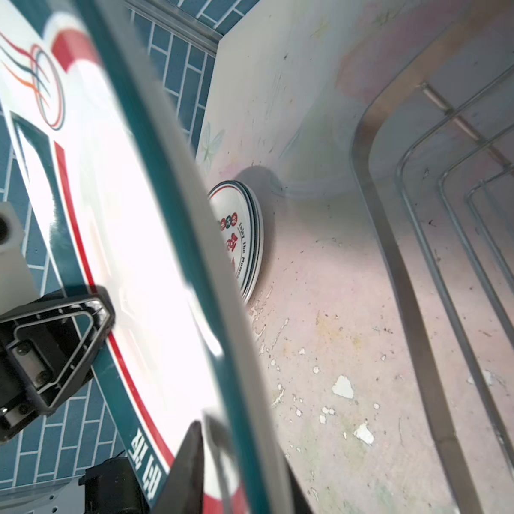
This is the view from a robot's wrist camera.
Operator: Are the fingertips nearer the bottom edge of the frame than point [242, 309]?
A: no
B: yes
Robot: B
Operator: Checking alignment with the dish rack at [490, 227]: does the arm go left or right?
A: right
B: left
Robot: A
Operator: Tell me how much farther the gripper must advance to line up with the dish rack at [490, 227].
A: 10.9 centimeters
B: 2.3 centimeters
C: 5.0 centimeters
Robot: A
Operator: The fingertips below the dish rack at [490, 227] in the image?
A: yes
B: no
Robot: A
